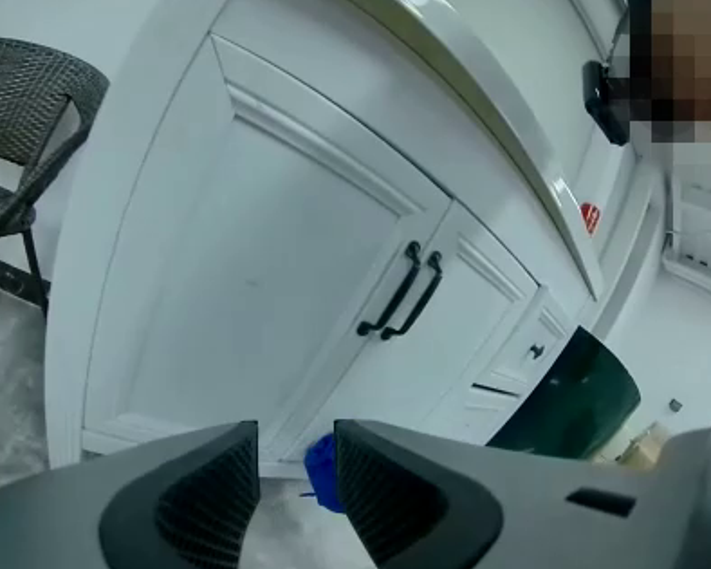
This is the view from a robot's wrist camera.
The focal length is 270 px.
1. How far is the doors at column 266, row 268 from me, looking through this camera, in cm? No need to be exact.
25 cm
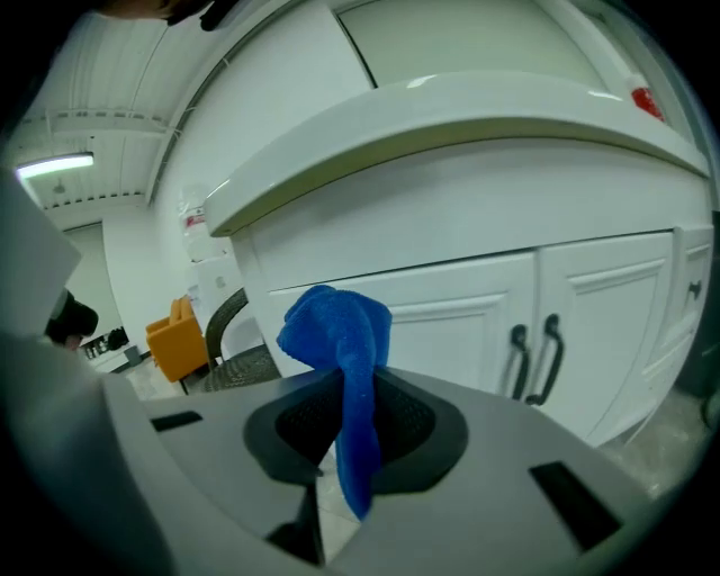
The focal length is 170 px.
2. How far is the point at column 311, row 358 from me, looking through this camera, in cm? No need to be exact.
11 cm
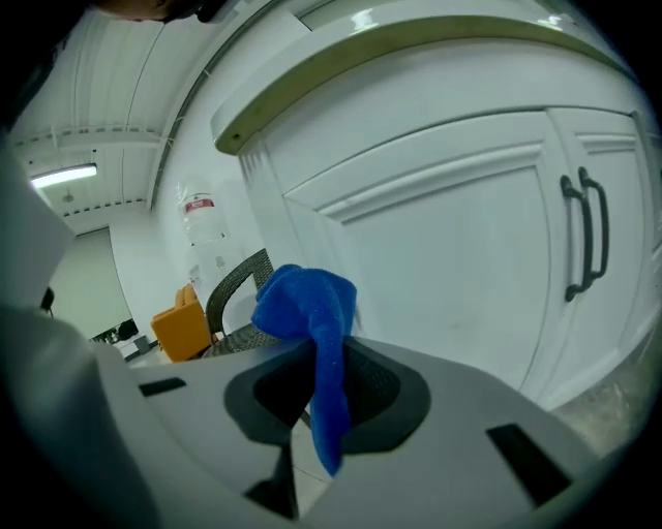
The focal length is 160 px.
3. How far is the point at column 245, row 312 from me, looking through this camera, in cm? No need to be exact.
82 cm
